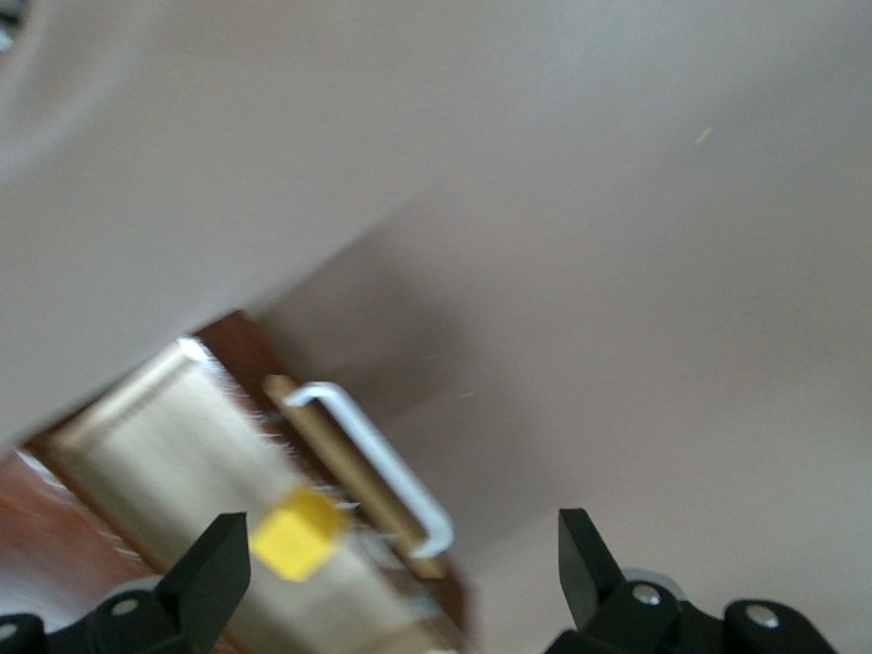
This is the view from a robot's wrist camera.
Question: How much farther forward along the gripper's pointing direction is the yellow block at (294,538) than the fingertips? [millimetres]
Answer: 220 millimetres more.

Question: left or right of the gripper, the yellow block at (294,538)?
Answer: Left, as far as I can tell.

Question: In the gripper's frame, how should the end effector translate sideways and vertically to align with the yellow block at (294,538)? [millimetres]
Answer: Go 96 millimetres to the left and 125 millimetres down.

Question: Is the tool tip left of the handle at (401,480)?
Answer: No

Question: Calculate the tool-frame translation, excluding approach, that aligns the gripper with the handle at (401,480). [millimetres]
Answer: In the gripper's frame, pointing the fingers straight at the handle at (401,480) calls for a shift of 16 millimetres to the left and 82 millimetres down.

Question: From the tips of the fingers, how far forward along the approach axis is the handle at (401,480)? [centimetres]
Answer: About 22.9 centimetres.

